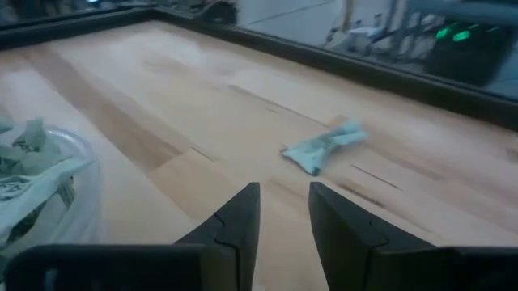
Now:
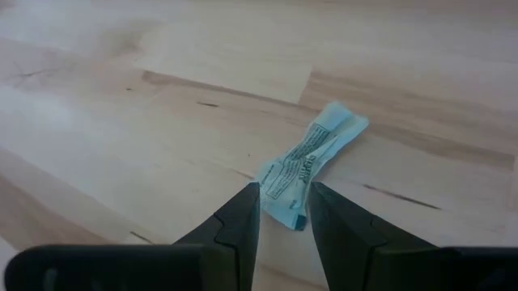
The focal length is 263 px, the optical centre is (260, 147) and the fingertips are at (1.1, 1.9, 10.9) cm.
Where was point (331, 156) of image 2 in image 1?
[343, 143]
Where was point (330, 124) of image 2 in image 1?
[347, 127]
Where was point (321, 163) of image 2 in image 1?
[337, 143]
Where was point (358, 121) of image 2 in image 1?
[362, 132]
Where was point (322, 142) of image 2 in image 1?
[340, 134]
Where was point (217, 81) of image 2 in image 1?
[278, 102]
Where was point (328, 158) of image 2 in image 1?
[341, 143]
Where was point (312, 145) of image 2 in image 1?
[334, 134]
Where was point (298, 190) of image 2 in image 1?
[318, 153]
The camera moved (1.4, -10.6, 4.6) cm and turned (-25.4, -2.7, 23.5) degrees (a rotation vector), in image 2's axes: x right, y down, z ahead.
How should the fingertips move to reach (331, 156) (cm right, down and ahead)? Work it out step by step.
Same point in image 1: (343, 143)
Lens distortion: small
Without the rotation = (343, 143) rotated by (25.4, 2.7, -23.5) degrees = (334, -24)
Disparity in y = -24 - 156 = -180 px
Pixels from centre = -24 - 147 = -171 px
Depth = (focal length · move down - pixels from centre · move ahead) / disparity = (263 · (-10.6) - (-171) · 4.6) / (-180) = (-2787.8 - (-786.6)) / (-180) = -2001.2 / (-180) = 11.1 cm
Right of the camera = (x - centre x) · depth / focal length = (331 - 260) · 11.1 / 263 = 3.0 cm
Down from the camera = (y - centre y) · depth / focal length = (156 - 147) · 11.1 / 263 = 0.4 cm
Offset = (right, down, depth) - fingertips = (3.0, 0.4, 11.1) - (1.1, 1.9, 10.9) = (1.9, -1.5, 0.2) cm
Would closing now pinch that exact spot? maybe
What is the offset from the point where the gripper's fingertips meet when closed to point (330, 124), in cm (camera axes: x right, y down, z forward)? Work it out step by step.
Same point in image 1: (347, 127)
Lens distortion: small
Without the rotation = (347, 127) rotated by (25.4, 2.7, -23.5) degrees = (333, -47)
Disparity in y = -47 - 124 = -171 px
Pixels from centre = -47 - 147 = -194 px
Depth = (focal length · move down - pixels from centre · move ahead) / disparity = (263 · (-10.6) - (-194) · 4.6) / (-171) = (-2787.8 - (-892.4)) / (-171) = -1895.4 / (-171) = 11.1 cm
Right of the camera = (x - centre x) · depth / focal length = (330 - 260) · 11.1 / 263 = 3.0 cm
Down from the camera = (y - centre y) · depth / focal length = (124 - 147) · 11.1 / 263 = -1.0 cm
Offset = (right, down, depth) - fingertips = (3.0, -1.0, 11.1) - (1.1, 1.9, 10.9) = (1.9, -2.9, 0.2) cm
Would closing now pinch that exact spot? no
